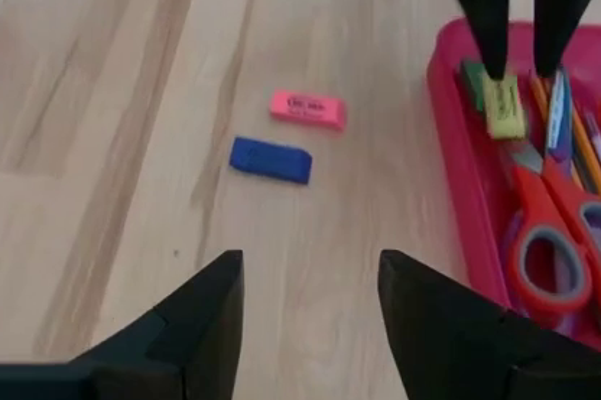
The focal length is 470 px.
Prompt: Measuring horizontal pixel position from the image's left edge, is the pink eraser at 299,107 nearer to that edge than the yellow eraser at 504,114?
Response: yes

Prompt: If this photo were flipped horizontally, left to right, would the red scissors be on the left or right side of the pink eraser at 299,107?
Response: left

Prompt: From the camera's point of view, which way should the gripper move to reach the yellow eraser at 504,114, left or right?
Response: right

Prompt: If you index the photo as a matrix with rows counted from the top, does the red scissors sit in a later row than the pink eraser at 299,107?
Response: yes

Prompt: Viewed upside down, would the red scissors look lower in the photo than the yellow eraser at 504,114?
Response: no

